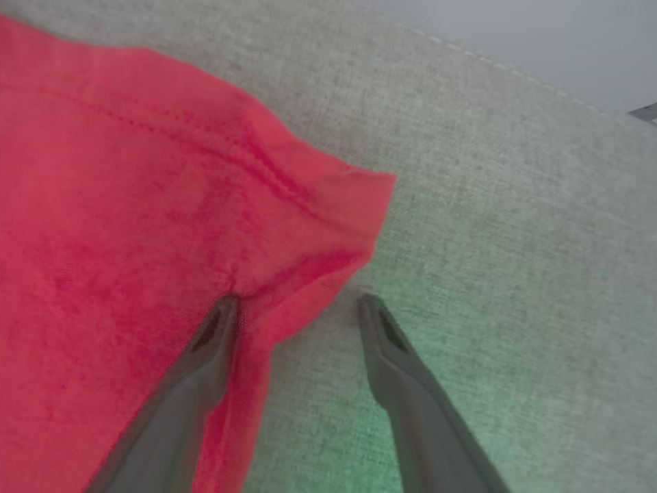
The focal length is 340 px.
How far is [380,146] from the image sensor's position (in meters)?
0.13

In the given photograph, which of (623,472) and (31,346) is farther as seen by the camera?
(623,472)

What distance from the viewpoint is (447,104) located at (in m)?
0.14

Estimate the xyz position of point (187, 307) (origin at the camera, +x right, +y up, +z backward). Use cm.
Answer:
(-5.0, -2.2, -11.5)

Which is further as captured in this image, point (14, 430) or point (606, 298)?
point (606, 298)

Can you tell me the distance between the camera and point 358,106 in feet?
0.43

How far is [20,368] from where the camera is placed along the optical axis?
0.320 feet

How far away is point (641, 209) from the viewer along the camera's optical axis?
153 millimetres

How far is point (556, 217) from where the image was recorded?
144mm

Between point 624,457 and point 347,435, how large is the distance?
12.0 centimetres

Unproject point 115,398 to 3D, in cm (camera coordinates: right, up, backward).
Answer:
(-6.7, -4.8, -9.9)

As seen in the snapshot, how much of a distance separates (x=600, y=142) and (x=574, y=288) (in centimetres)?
6.3

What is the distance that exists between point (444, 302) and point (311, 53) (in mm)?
107

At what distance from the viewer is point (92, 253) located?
4.43 inches

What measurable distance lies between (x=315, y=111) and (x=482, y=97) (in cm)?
6.8

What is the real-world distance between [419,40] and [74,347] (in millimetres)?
171

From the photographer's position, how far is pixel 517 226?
14.0cm

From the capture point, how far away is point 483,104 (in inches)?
5.58

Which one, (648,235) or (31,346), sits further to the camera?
(648,235)

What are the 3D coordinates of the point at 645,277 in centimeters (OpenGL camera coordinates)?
(13.2, -1.3, -15.2)

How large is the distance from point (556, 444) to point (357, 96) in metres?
0.15
